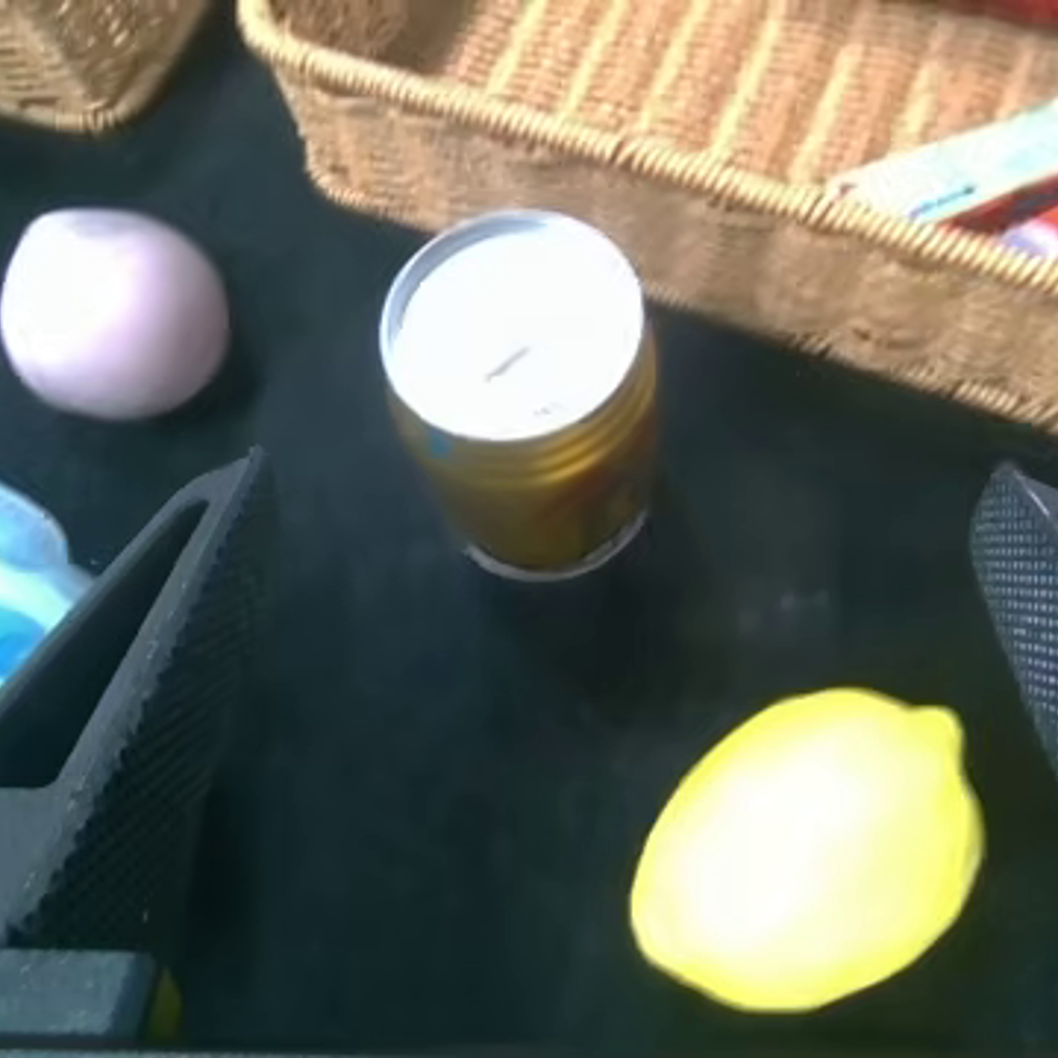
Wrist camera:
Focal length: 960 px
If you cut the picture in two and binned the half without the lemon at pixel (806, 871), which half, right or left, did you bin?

Left.

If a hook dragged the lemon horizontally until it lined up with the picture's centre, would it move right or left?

Left.

